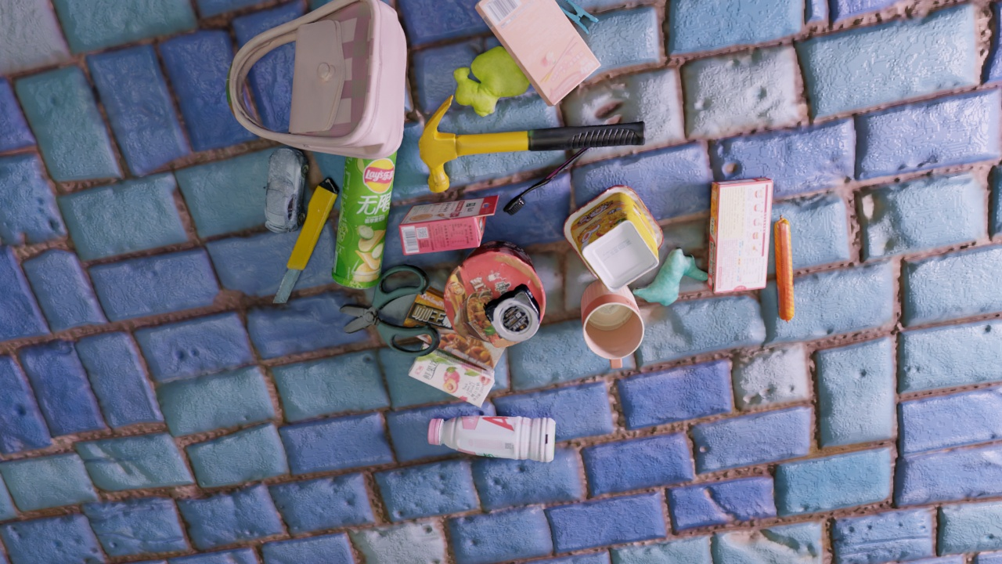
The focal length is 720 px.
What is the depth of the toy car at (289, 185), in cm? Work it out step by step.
Opposite edges: (290, 147), (282, 233)
Actual size ≈ 12.0 cm
Size in the image = sqrt((290 - 282)^2 + (233 - 147)^2) = 86 px
Distance = focal length * actual size / size in the image = 720 * 12.0 / 86 = 100.5 cm
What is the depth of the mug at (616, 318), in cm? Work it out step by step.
Opposite edges: (612, 291), (612, 368)
Actual size ≈ 10.9 cm
Size in the image = 368 - 291 = 77 px
Distance = focal length * actual size / size in the image = 720 * 10.9 / 77 = 101.9 cm
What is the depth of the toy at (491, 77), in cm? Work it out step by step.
Opposite edges: (457, 102), (516, 64)
Actual size ≈ 9.4 cm
Size in the image = sqrt((516 - 457)^2 + (102 - 64)^2) = 70 px
Distance = focal length * actual size / size in the image = 720 * 9.4 / 70 = 96.7 cm
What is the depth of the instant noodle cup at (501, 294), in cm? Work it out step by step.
Opposite edges: (495, 241), (496, 347)
Actual size ≈ 14.9 cm
Size in the image = sqrt((496 - 495)^2 + (347 - 241)^2) = 106 px
Distance = focal length * actual size / size in the image = 720 * 14.9 / 106 = 101.2 cm
